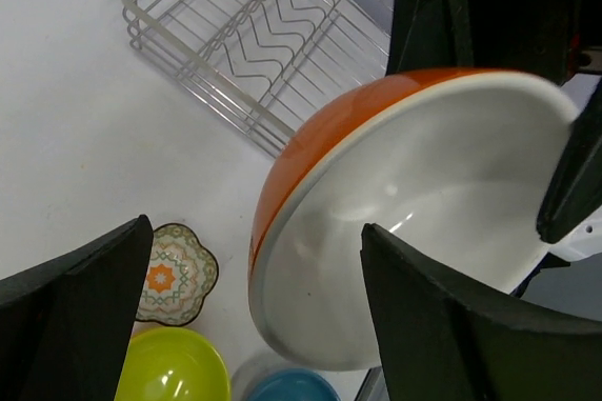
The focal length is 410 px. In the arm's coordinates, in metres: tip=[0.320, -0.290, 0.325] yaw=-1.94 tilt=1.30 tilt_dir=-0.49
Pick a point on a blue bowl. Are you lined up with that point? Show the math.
Blue bowl: at (293, 400)
Where the gripper would land if lowered vertically: (255, 230)
Gap right in the image ≈ 0.160 m
Gap up in the image ≈ -0.089 m
Image right, in the arm's axes = (cos(yaw), sin(yaw)) = (cos(-1.94), sin(-1.94)) = (-0.361, -0.933)
Image up, in the arm's axes = (-sin(yaw), cos(yaw)) = (0.933, -0.361)
Move = gap right × image right + gap up × image up = 0.160 × (-0.361, -0.933) + (-0.089) × (0.933, -0.361) = (-0.141, -0.117) m
Goal = tip + move = (0.320, -0.290) + (-0.141, -0.117) = (0.179, -0.407) m
Distance to move = √((-0.141)² + (-0.117)²) = 0.183 m
Lined up (within 0.02 m)? 0.183 ≥ 0.02, so no
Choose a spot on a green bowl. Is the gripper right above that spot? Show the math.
Green bowl: at (174, 381)
Where the gripper would land if lowered vertically: (255, 230)
Gap right in the image ≈ 0.026 m (as if seen from straight overhead; perspective puts the point's pixel left of the landing spot)
Gap up in the image ≈ -0.068 m
Image right, in the arm's axes = (cos(yaw), sin(yaw)) = (cos(-1.94), sin(-1.94)) = (-0.361, -0.933)
Image up, in the arm's axes = (-sin(yaw), cos(yaw)) = (0.933, -0.361)
Move = gap right × image right + gap up × image up = 0.026 × (-0.361, -0.933) + (-0.068) × (0.933, -0.361) = (-0.073, 0.000) m
Goal = tip + move = (0.320, -0.290) + (-0.073, 0.000) = (0.247, -0.290) m
Distance to move = √((-0.073)² + 0.000²) = 0.073 m
Lined up (within 0.02 m)? 0.073 ≥ 0.02, so no
